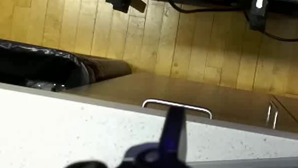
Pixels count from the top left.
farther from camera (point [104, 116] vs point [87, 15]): point [87, 15]
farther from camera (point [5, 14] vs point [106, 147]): point [5, 14]
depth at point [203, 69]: 1.26 meters
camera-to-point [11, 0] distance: 1.36 meters
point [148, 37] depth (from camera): 1.28 meters
